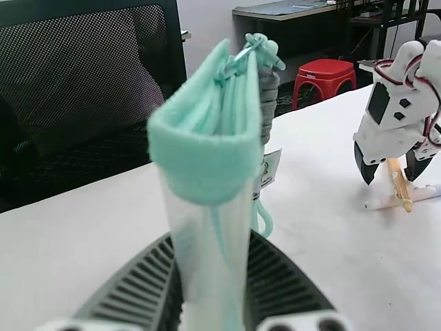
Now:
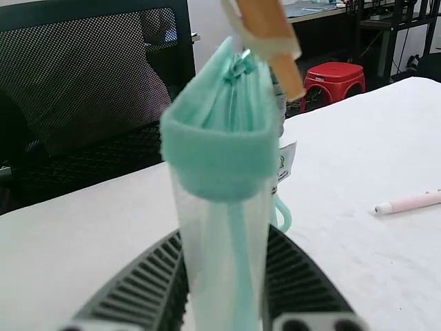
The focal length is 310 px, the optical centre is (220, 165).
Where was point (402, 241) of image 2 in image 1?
[391, 236]
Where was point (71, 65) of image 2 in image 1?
[61, 63]
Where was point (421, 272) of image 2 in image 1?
[410, 266]
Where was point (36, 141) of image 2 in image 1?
[26, 140]
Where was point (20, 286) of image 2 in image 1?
[14, 286]
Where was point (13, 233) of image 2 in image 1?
[5, 233]
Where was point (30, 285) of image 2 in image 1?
[24, 285]
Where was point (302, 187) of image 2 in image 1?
[295, 184]
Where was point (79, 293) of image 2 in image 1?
[74, 292]
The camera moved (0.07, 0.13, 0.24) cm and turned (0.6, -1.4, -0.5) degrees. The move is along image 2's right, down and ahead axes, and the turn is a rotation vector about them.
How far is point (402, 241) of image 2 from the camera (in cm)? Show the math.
Match in image 1: (391, 236)
Lens distortion: small
Without the rotation = (391, 236) rotated by (-0.6, 1.4, 0.5) degrees = (401, 242)
Shift in x = 401 − 402 = -1 px, too small to triangulate
Estimated depth ≈ 29.1 cm
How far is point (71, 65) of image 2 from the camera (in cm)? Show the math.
Match in image 1: (61, 63)
Lens distortion: small
Without the rotation = (61, 63) rotated by (-0.6, 1.4, 0.5) degrees = (72, 66)
Shift in x = 72 − 71 = 1 px, too small to triangulate
Estimated depth ≈ 56.4 cm
